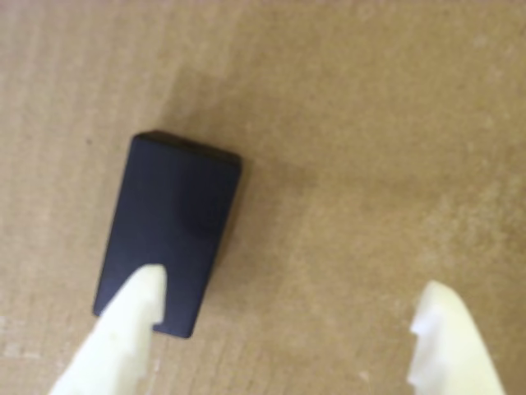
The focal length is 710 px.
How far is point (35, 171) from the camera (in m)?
0.14
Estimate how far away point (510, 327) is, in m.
0.16
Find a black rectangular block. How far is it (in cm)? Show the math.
Location: (179, 183)
Edges: (113, 219), (217, 247)
Apparent span = sqrt((217 - 113)**2 + (247 - 219)**2) = 108 px
True span ~ 1.9 cm
Depth = focal length * true span / apparent span = 710 * 1.9 / 108 = 12.5 cm
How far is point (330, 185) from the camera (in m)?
0.14
